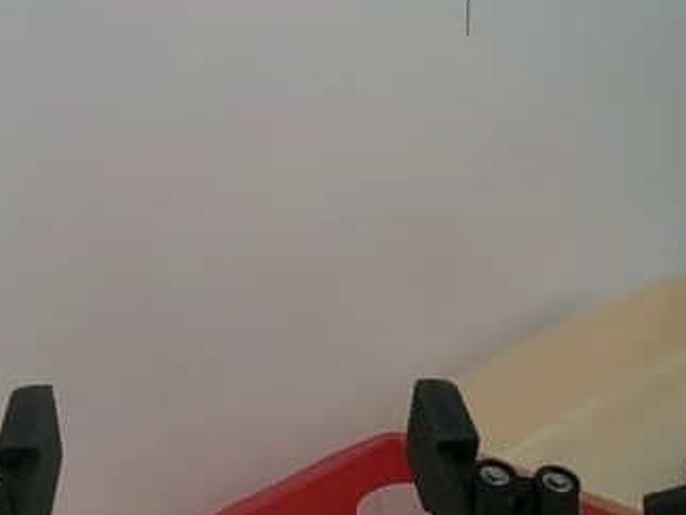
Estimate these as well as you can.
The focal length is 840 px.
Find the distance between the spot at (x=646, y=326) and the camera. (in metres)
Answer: 0.743
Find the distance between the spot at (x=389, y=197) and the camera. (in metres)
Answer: 0.639
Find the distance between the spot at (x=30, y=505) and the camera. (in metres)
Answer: 0.140
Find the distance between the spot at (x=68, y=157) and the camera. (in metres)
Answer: 0.465
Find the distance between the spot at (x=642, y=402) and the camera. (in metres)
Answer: 0.693
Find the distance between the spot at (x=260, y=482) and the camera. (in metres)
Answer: 0.578
